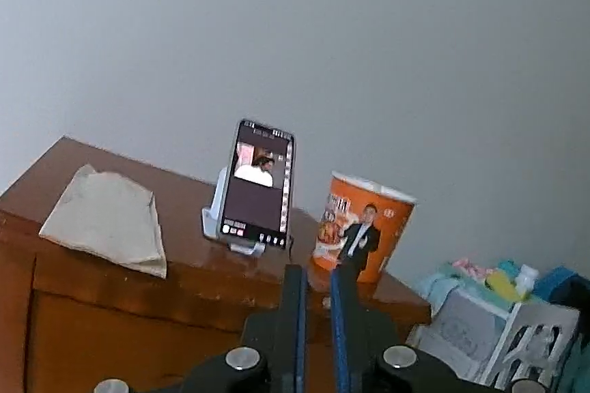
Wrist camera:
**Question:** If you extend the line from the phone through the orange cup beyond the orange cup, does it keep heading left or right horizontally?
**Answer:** right

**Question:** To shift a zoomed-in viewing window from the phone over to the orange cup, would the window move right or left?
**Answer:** right

